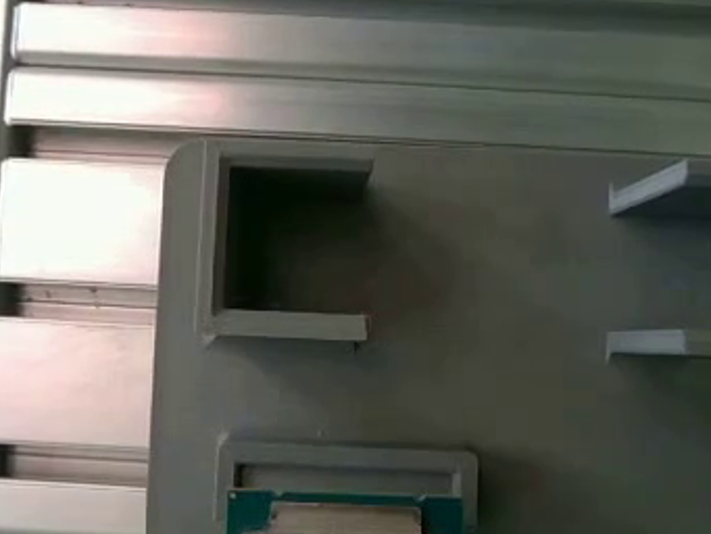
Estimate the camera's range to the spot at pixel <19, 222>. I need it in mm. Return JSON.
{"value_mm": 201}
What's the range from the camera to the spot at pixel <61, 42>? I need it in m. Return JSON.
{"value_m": 0.206}
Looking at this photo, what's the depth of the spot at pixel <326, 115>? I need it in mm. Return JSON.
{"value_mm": 208}
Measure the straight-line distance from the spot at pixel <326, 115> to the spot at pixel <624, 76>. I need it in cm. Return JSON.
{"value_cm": 7.6}
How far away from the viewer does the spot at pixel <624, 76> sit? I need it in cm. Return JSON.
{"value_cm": 21.5}
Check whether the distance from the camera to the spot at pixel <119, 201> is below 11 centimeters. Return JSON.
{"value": false}
